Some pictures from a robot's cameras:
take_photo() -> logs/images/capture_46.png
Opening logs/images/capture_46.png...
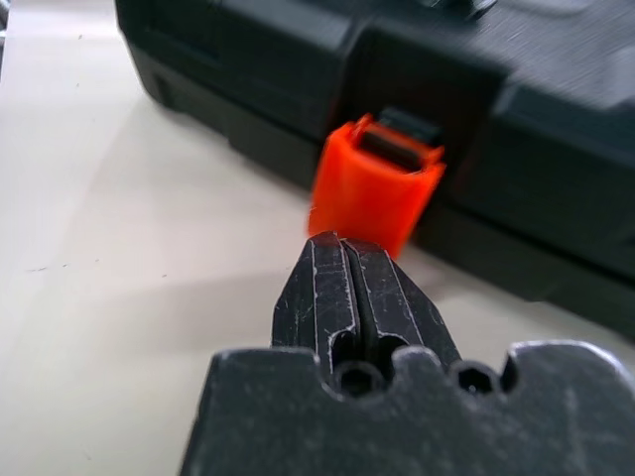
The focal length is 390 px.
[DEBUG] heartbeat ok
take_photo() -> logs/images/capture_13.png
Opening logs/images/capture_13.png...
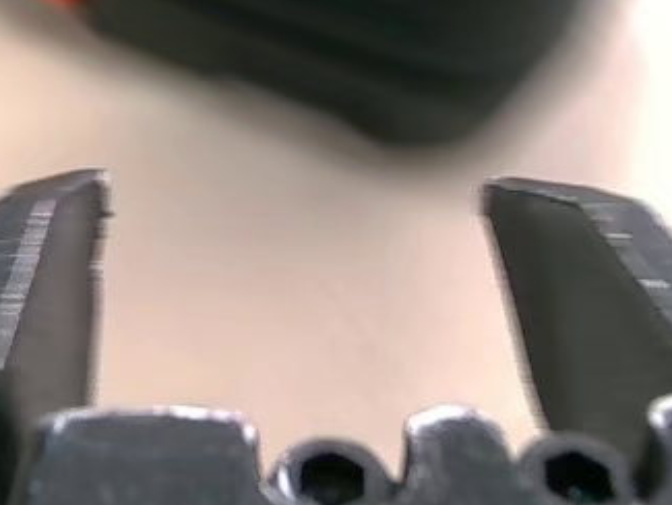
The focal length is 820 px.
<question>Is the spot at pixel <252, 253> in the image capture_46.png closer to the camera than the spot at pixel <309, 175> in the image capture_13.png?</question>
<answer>Yep</answer>
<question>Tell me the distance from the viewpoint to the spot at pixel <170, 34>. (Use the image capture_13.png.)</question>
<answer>0.176 metres</answer>
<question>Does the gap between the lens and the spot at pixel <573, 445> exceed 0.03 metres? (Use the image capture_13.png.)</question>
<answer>Yep</answer>
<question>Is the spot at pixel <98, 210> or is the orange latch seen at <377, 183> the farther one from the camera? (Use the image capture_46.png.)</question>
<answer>The spot at pixel <98, 210></answer>
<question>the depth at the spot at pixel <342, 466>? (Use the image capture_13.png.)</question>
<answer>0.063 metres</answer>
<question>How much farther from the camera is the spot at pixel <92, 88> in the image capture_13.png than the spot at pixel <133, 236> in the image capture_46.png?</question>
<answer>0.050 metres</answer>
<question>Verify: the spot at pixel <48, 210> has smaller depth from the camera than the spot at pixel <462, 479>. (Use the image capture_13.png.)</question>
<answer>Nope</answer>
